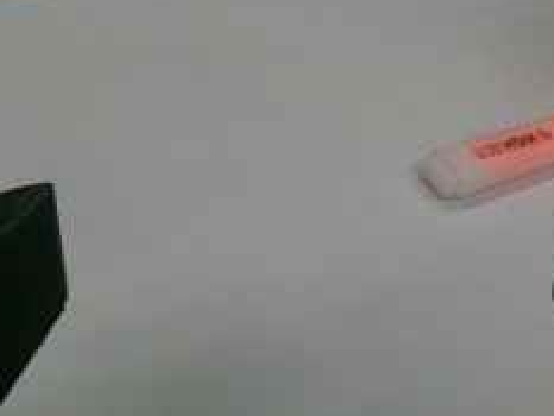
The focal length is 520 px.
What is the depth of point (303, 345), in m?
0.181
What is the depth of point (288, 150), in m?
0.245
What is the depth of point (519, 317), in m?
0.193
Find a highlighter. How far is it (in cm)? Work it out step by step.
Location: (474, 165)
Endpoints: (525, 125), (537, 169)
Size in the image = √((537 - 525)² + (169 - 125)²) = 46 px
Real size ≈ 2.2 cm
Depth = focal length × real size / size in the image = 520 × 2.2 / 46 = 24.9 cm
